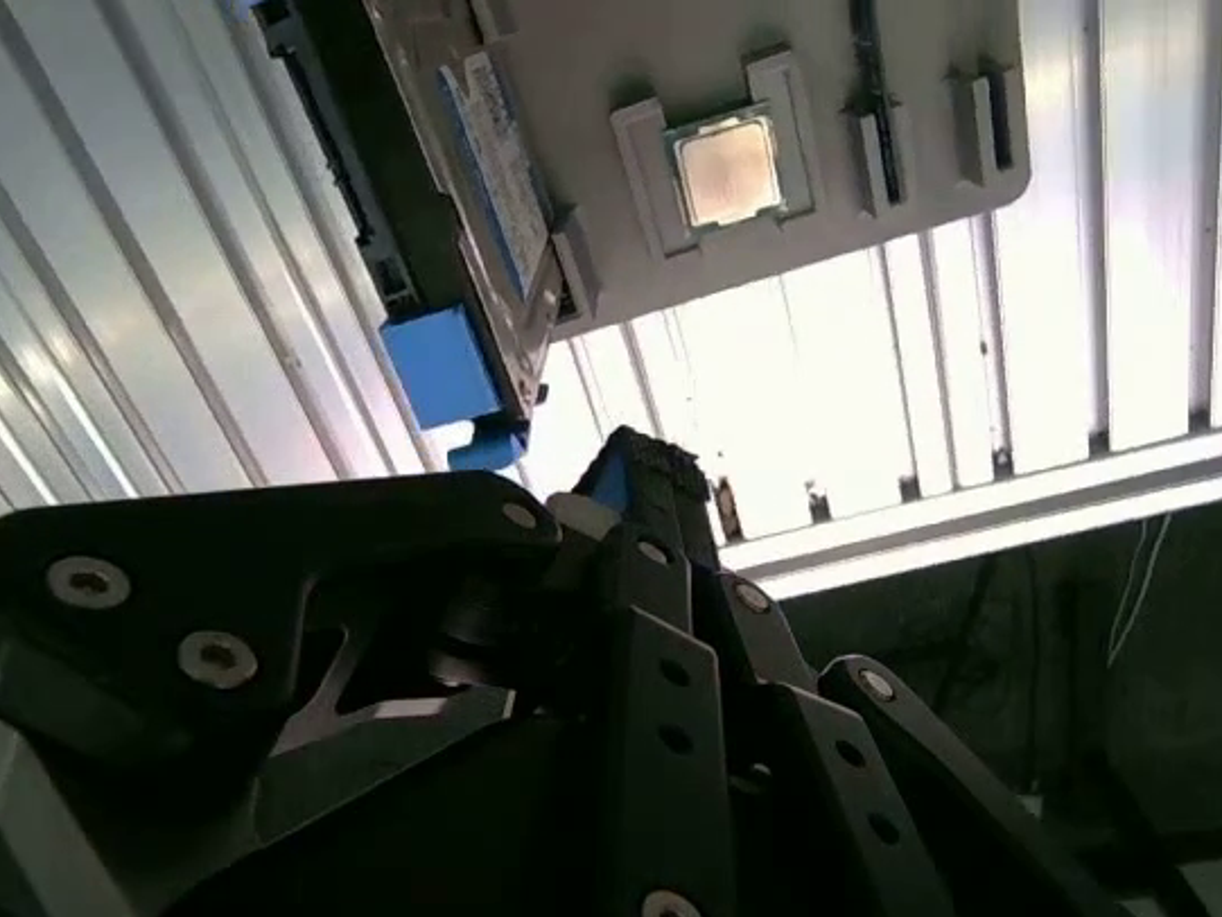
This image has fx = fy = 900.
| the small silver chip aperture needed | 3.2 centimeters |
| the small silver chip depth from viewpoint | 30.7 centimeters |
